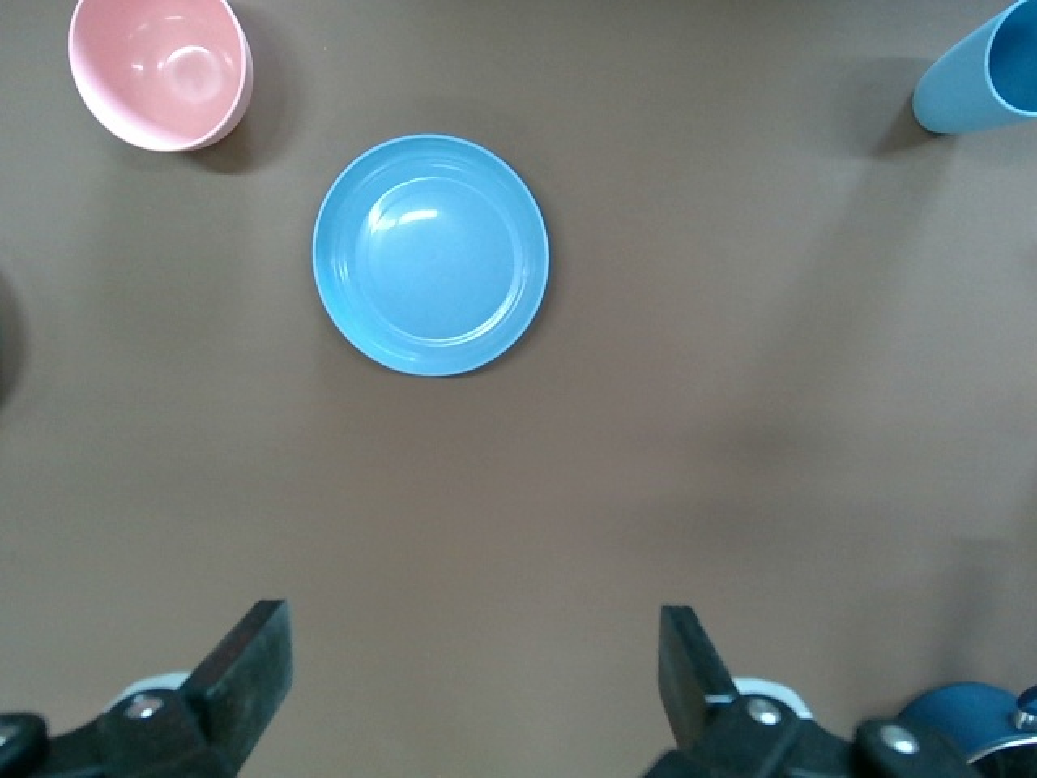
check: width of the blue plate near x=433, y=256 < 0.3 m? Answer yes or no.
Yes.
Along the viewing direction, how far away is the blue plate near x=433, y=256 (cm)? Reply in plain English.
The blue plate near x=433, y=256 has a depth from the camera of 54.2 cm.
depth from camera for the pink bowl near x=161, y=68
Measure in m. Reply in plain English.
The pink bowl near x=161, y=68 has a depth from the camera of 0.516 m.
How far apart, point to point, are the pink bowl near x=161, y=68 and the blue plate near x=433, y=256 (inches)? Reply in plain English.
Between the pink bowl near x=161, y=68 and the blue plate near x=433, y=256, the distance is 10.7 in.
